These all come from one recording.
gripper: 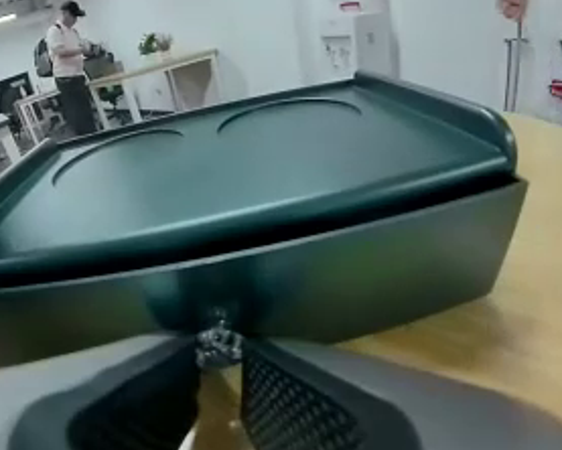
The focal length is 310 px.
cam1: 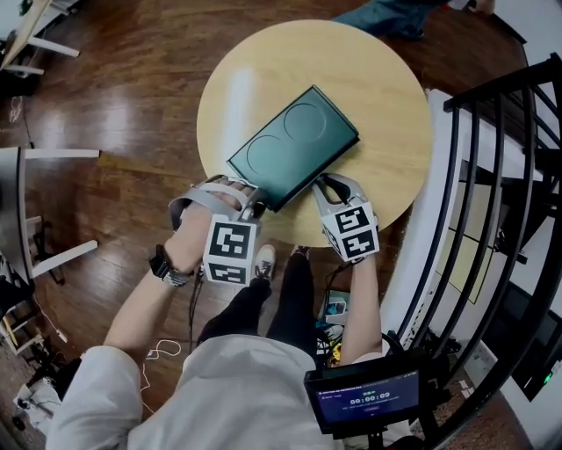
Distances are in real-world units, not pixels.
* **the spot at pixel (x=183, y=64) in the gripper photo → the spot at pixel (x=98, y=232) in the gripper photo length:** 254.6 cm
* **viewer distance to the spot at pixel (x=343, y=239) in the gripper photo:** 11.4 cm
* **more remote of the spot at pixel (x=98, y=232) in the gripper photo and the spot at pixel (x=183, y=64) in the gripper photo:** The spot at pixel (x=183, y=64) in the gripper photo
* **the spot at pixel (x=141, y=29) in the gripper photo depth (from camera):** 274.4 cm
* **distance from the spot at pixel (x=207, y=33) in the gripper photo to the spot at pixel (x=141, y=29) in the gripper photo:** 116.1 cm
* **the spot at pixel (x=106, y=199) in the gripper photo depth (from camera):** 11.6 cm
